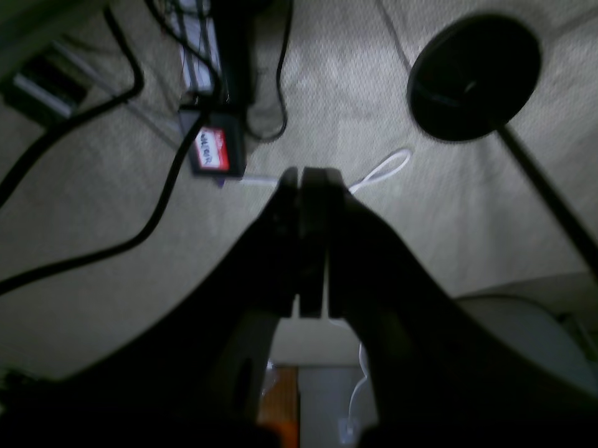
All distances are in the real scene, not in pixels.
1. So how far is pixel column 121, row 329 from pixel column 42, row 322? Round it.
approximately 24 centimeters
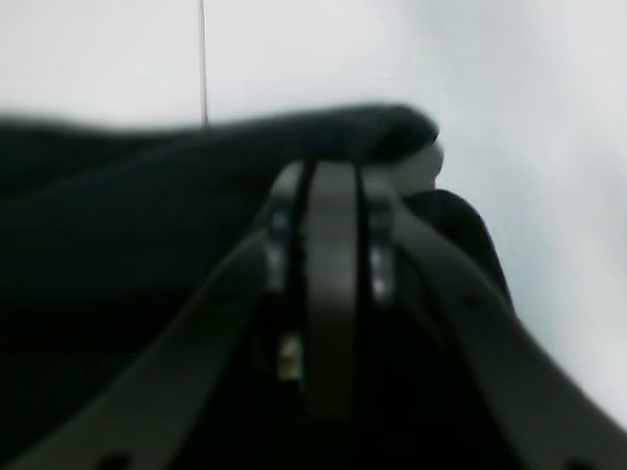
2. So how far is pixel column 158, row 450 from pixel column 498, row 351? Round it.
approximately 4 centimeters
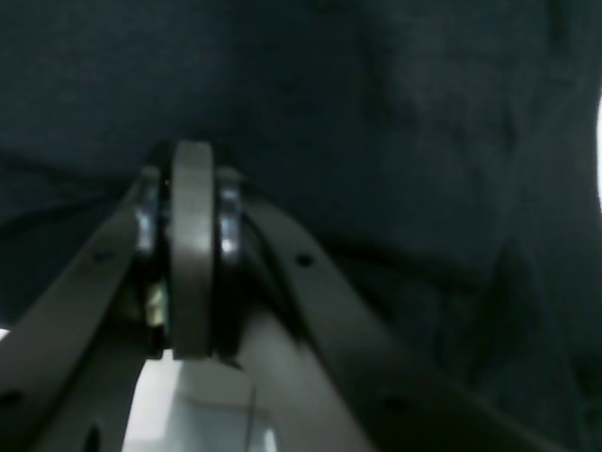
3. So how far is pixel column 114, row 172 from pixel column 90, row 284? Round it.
approximately 8 centimeters
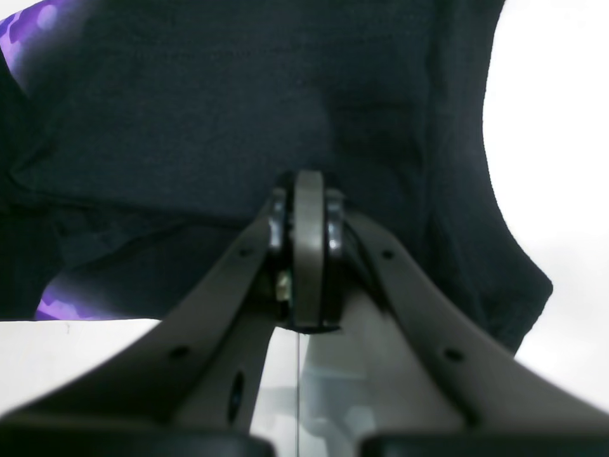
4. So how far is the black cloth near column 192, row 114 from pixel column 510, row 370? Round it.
approximately 16 centimeters
